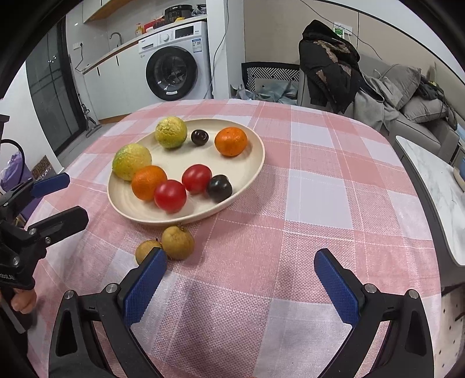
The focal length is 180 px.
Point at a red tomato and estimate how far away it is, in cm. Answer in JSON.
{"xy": [196, 179], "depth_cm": 16.7}
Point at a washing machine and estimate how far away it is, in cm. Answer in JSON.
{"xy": [175, 55], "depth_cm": 92.2}
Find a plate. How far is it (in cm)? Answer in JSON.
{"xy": [243, 168], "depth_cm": 20.7}
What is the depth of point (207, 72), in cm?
101.5
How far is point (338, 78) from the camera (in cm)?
62.5
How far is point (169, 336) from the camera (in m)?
0.097
